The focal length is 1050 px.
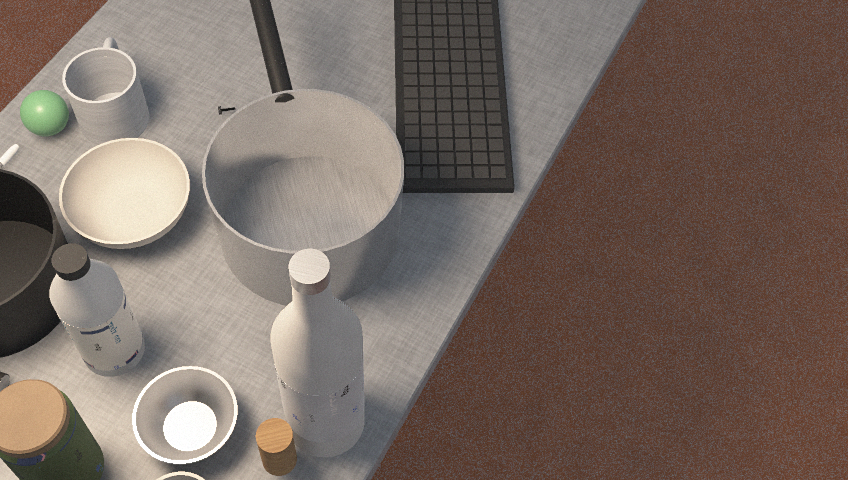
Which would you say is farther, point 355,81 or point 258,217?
point 355,81

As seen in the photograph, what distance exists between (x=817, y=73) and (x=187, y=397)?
5.766 feet

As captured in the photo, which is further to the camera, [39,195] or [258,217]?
[258,217]

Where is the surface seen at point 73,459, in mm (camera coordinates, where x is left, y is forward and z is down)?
(303, 905, 190)

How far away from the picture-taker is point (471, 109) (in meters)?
1.21

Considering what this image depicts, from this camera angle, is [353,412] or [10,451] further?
[353,412]

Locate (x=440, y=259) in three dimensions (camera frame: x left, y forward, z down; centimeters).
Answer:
(-1.8, 112.2, 2.1)

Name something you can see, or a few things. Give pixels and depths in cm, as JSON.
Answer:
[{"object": "mug", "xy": [103, 83], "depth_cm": 120.0}, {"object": "cylinder", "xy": [276, 446], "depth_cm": 94.0}]

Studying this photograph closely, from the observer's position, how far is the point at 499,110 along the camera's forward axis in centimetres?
121.0

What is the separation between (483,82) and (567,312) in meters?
0.82

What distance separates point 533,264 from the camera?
6.601 ft

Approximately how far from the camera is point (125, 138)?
1.13 m

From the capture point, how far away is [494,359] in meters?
1.90

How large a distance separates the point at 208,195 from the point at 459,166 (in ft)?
0.96

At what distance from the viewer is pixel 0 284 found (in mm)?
1081

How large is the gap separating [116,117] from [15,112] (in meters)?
0.15

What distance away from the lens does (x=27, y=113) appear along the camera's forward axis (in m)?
1.15

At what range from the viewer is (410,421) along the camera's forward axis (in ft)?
6.02
